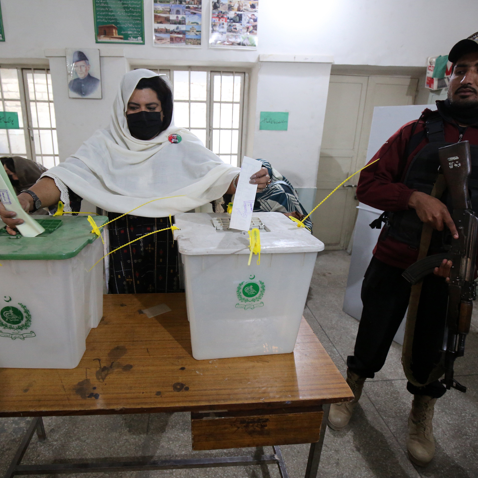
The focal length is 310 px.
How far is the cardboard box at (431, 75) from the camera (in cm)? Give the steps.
Opposite edges: (438, 56), (438, 90)
Physical size ≈ 33.5 cm
Apparent size = 90 - 56 = 34 px
Depth = focal length * physical size / apparent size = 310 * 33.5 / 34 = 305.4 cm
